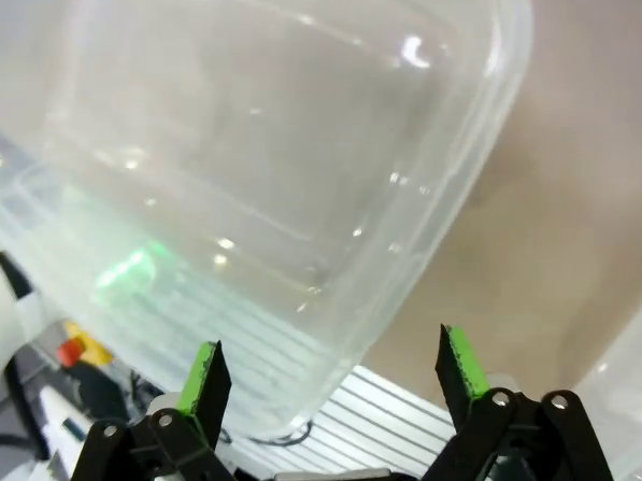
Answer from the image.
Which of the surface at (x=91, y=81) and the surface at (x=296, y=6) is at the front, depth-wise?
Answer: surface at (x=296, y=6)
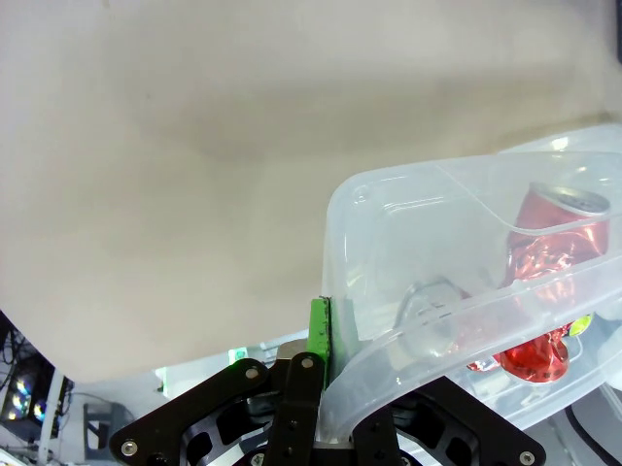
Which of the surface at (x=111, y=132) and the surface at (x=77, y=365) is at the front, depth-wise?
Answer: surface at (x=111, y=132)
